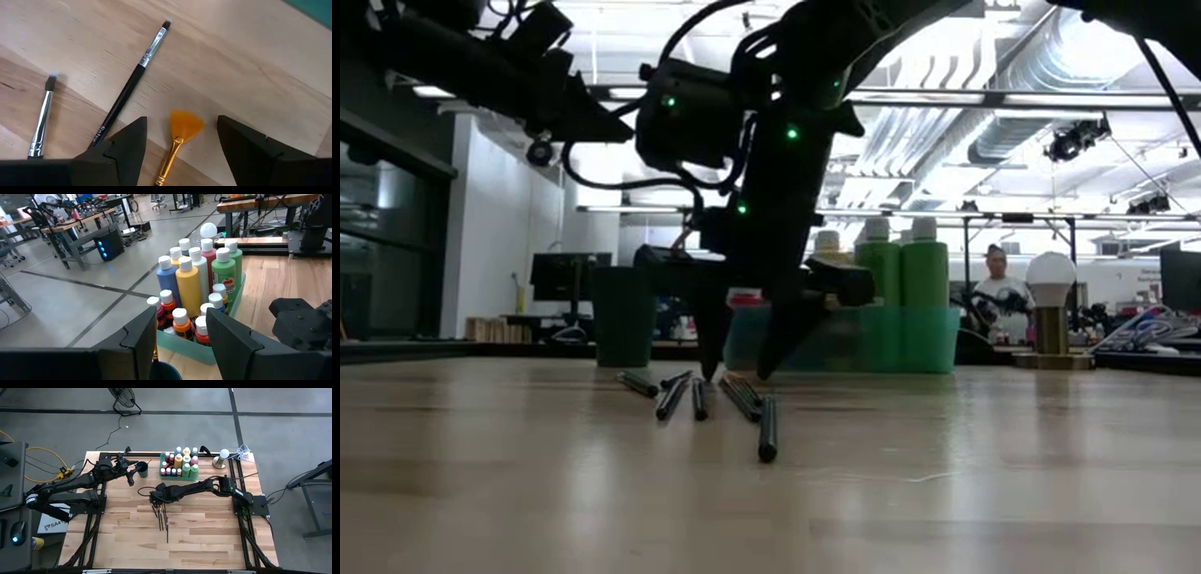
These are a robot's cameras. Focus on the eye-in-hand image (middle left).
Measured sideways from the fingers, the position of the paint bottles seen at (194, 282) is 4.7 cm right.
